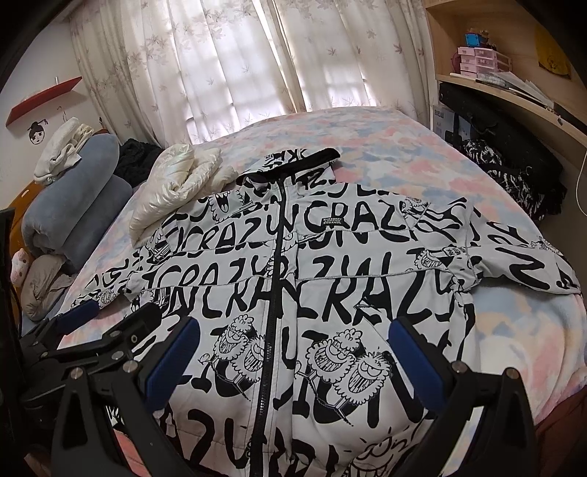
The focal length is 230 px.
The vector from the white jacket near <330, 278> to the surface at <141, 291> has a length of 38.2 centimetres.
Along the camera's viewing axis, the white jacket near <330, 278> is 32.8 centimetres out.
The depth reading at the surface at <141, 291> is 39.0 centimetres.
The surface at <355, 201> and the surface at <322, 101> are 104.7 centimetres apart.
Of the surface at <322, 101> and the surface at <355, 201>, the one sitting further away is the surface at <322, 101>.
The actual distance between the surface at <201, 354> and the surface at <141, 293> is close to 24.0 centimetres.
